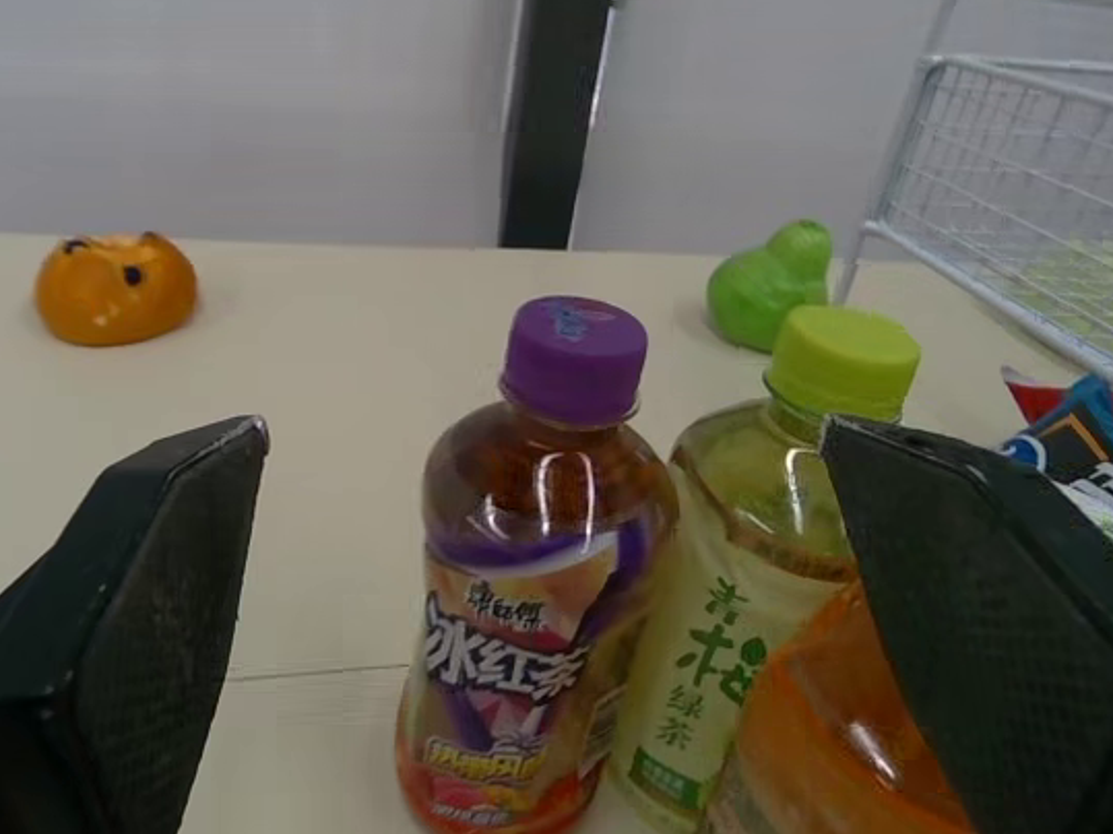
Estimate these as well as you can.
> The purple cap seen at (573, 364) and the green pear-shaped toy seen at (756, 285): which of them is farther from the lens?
green pear-shaped toy
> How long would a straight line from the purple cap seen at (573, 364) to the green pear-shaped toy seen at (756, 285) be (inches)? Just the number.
14.9
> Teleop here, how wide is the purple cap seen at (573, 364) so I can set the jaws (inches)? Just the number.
1.1
